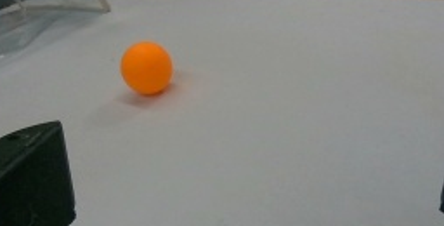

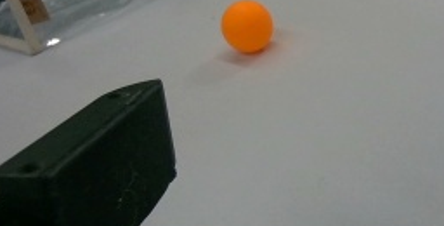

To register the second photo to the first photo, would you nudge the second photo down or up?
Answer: down
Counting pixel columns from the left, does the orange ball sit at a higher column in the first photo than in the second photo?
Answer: no
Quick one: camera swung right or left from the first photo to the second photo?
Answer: left
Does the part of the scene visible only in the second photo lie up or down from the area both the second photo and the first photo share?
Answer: down
